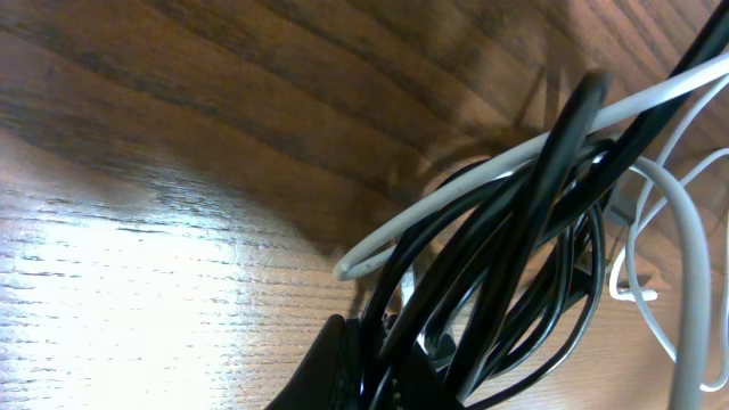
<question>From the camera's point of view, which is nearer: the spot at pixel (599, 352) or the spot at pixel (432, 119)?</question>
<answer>Depth-wise, of the spot at pixel (599, 352) and the spot at pixel (432, 119), the nearer is the spot at pixel (432, 119).</answer>
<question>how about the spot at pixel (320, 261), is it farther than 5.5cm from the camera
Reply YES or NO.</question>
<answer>YES.</answer>
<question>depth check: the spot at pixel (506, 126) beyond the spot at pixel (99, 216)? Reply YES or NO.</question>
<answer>YES.</answer>
